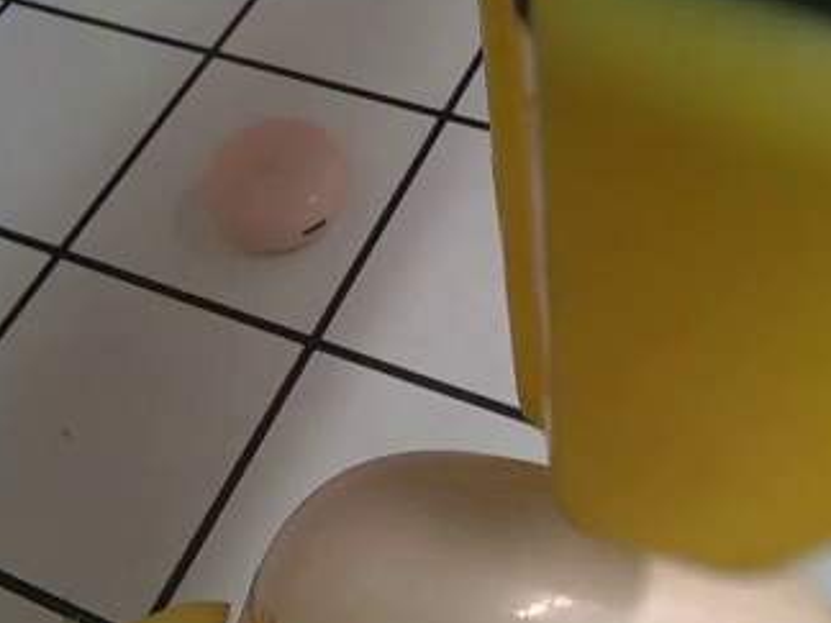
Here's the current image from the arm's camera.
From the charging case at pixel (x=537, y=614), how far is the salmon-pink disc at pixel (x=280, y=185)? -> approximately 27 centimetres
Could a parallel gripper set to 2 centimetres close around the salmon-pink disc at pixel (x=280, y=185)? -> no
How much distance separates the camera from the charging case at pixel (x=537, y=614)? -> approximately 7 centimetres
